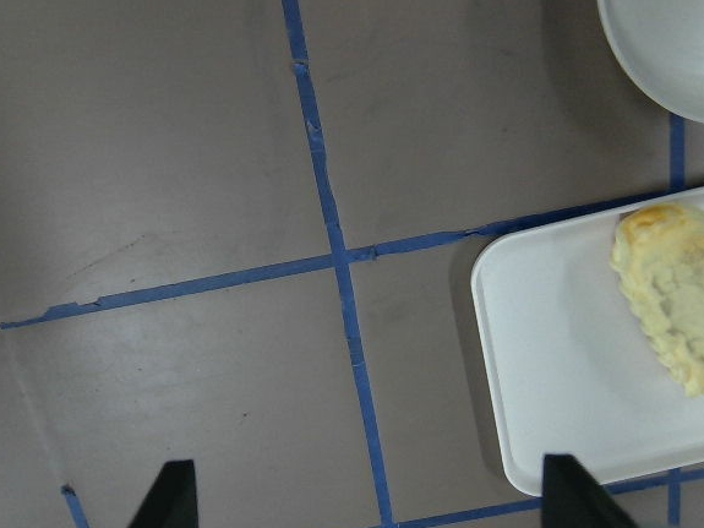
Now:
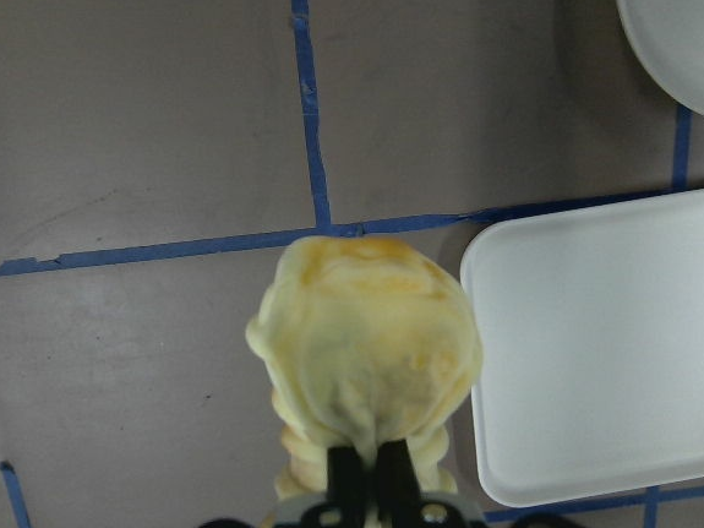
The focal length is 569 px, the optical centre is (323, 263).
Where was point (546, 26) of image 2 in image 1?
[536, 47]
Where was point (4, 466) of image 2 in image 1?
[65, 489]
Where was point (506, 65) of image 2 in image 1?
[499, 87]
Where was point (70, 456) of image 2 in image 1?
[124, 477]
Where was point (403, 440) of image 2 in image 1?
moved
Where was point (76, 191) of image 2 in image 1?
[108, 239]
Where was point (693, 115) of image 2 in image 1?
[685, 120]
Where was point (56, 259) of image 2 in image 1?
[96, 301]
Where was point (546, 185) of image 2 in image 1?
[547, 196]
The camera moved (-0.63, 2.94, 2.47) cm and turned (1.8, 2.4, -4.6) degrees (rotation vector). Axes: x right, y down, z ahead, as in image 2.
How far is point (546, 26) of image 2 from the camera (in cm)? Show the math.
Match in image 1: (536, 47)
Lens distortion: small
Corrected for the turn = (536, 47) rotated by (-1.8, -2.4, 4.6) degrees = (523, 87)
Shift in y = 87 − 26 = 61 px
Pixels from centre = 87 − 263 = -176 px
Depth = (focal length × move down − pixels from centre × move ahead) / shift = (569 × 2.94 − (-176) × 2.47) / 61 = (1672.86 − (-434.72)) / 61 = 2107.58 / 61 = 34.6 cm
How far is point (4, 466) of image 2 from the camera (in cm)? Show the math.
Match in image 1: (65, 489)
Lens distortion: small
Corrected for the turn = (65, 489) rotated by (-1.8, -2.4, 4.6) degrees = (13, 492)
Shift in y = 492 − 466 = 26 px
Pixels from centre = 492 − 263 = 229 px
Depth = (focal length × move down − pixels from centre × move ahead) / shift = (569 × 2.94 − 229 × 2.47) / 26 = (1672.86 − 565.63) / 26 = 1107.23 / 26 = 42.6 cm
